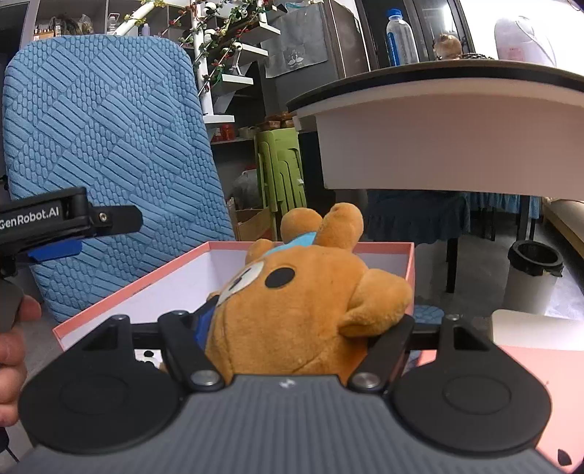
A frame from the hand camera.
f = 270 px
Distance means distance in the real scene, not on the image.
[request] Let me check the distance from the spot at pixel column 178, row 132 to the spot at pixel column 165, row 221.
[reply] 15.0 cm.
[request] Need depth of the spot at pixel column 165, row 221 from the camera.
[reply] 38.4 cm.
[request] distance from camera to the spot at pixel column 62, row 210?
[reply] 9.3 cm.
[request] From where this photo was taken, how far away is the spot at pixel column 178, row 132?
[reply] 40.2 cm.
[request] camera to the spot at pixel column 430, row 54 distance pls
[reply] 160.5 cm.
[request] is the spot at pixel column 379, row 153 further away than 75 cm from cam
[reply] No.
